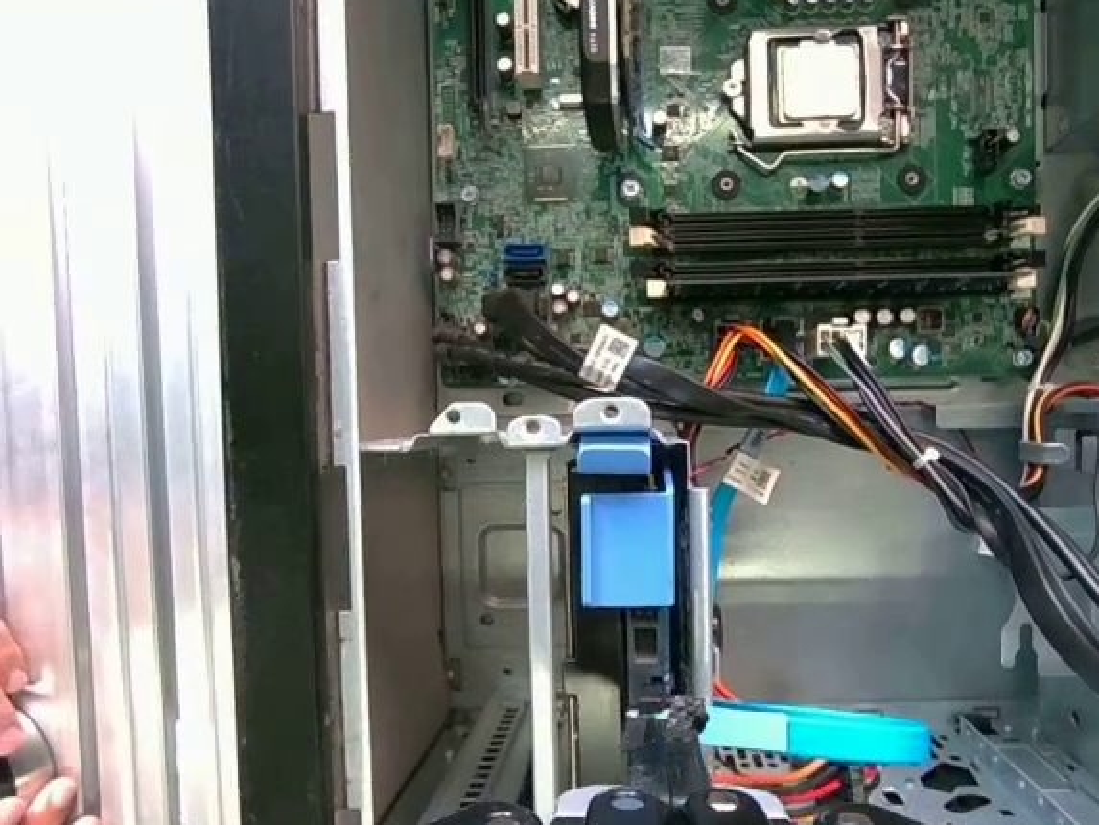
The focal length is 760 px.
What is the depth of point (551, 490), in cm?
17.9
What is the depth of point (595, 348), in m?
0.241
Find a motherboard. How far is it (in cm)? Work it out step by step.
Position in the image: (676, 160)
Edges: (434, 183), (1034, 183)
Span in the image = 1034 − 434 = 600 px
True span ≈ 24.2 cm
Distance = focal length × true span ÷ span in the image = 760 × 24.2 ÷ 600 = 30.7 cm
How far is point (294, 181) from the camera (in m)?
0.155
